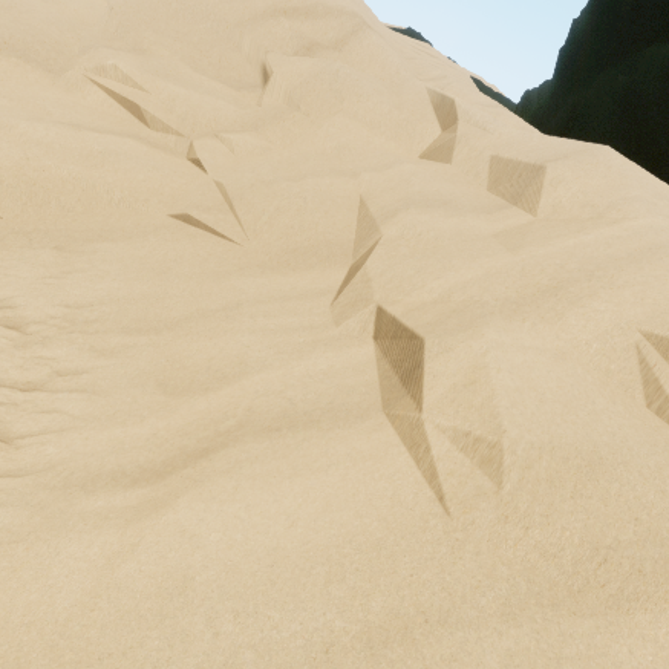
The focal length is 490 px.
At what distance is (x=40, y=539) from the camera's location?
93.2 inches

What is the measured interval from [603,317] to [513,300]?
1.46 ft

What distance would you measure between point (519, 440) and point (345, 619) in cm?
90

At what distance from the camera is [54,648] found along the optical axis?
193cm

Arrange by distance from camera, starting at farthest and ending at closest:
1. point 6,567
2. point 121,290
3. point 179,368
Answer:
1. point 121,290
2. point 179,368
3. point 6,567

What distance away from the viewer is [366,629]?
1.79 metres

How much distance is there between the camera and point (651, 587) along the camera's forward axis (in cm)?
164

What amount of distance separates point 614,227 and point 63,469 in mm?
3334

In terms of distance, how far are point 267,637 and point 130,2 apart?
20.8ft

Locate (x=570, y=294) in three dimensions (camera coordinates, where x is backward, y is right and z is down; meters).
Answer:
(-2.39, 1.22, -0.21)

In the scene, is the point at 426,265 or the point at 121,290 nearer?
the point at 426,265

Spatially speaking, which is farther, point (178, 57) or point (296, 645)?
point (178, 57)

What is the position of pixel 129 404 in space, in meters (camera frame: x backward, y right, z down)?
(-3.10, -1.18, 0.40)

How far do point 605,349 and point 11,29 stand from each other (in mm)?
6251

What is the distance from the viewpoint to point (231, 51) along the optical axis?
18.8 feet

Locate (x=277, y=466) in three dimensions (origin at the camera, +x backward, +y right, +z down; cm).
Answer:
(-240, -25, 60)

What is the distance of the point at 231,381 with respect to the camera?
9.87ft

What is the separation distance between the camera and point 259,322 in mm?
3466

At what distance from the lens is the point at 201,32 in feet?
18.7

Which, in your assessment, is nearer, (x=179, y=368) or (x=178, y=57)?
(x=179, y=368)

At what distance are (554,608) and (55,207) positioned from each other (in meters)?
4.61

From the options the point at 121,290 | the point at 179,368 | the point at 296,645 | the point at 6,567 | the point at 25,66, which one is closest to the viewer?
the point at 296,645

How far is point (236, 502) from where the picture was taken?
7.43ft
